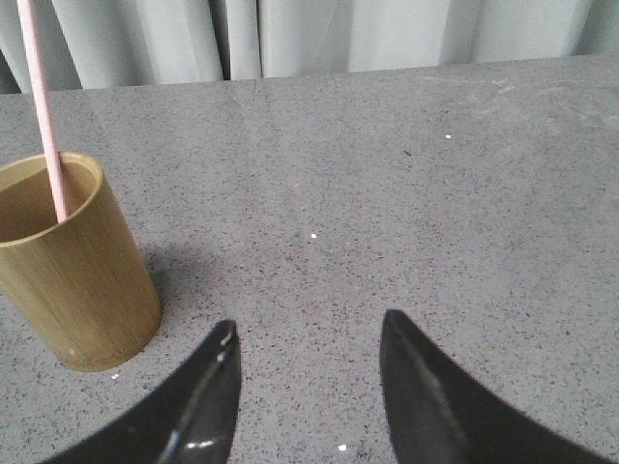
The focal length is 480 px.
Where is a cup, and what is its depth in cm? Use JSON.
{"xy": [73, 275], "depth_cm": 26.6}
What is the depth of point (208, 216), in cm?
44.0
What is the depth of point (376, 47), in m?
0.646
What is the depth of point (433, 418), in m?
0.075
